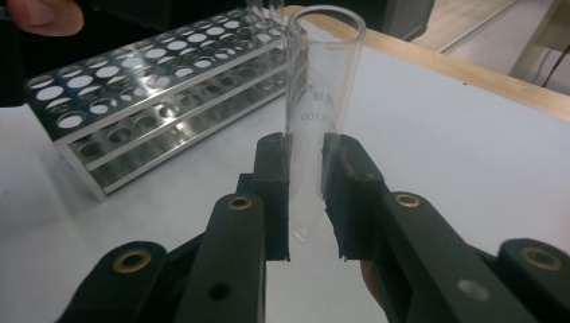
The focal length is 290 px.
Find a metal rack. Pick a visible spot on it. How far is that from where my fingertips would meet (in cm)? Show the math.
Where the fingertips would meet: at (307, 178), depth ≈ 11.2 cm
Metal rack: at (129, 104), depth ≈ 22.6 cm
Forward = object depth - fingertip depth = 22.6 - 11.2 = 11.4 cm
Right of the fingertips ≈ -12.9 cm
Down from the fingertips ≈ -5.1 cm
Straight-line distance = √(forward² + right² + down²) = √(11.4² + (-12.9)² + (-5.1)²) = 18.0 cm
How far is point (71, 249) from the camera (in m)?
0.221
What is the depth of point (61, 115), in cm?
21.7
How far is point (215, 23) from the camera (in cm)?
32.7
